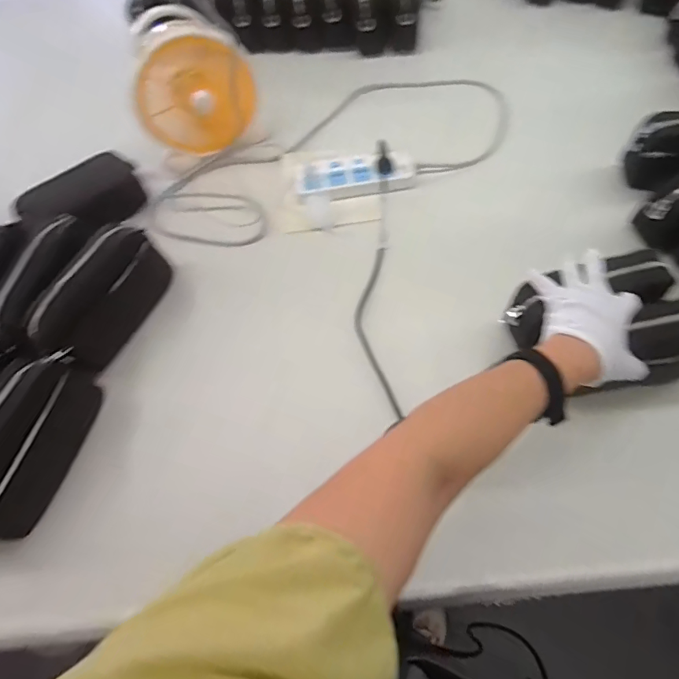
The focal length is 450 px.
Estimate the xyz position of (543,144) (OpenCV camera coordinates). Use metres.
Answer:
(0.372, -0.354, 0.741)

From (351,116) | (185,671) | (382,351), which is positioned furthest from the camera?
(351,116)

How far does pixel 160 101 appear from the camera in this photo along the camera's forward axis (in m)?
0.705

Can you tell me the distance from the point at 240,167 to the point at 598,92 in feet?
2.420

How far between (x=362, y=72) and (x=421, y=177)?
15.51 inches

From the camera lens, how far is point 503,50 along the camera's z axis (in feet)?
3.009

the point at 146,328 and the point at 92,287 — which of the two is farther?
the point at 146,328

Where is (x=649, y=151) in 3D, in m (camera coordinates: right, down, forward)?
(0.471, -0.285, 0.607)

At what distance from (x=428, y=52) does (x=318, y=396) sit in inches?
31.59

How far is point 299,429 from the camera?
718 millimetres

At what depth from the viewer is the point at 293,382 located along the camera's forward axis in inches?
28.51

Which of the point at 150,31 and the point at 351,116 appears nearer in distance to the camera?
the point at 150,31

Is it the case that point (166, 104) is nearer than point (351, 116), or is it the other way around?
point (166, 104)

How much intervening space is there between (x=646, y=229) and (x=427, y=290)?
33.9 centimetres

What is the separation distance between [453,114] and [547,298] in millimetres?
485

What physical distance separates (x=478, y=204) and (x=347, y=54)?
49.8 cm

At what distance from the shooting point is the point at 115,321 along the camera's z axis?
26.42 inches

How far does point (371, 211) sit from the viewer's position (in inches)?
27.95

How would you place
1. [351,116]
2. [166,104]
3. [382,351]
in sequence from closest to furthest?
[382,351] < [166,104] < [351,116]

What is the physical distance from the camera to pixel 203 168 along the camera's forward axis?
839 mm

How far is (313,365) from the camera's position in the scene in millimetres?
725

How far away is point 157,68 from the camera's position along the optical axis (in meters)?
0.668

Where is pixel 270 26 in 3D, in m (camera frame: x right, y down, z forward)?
(-0.147, -0.680, 0.904)
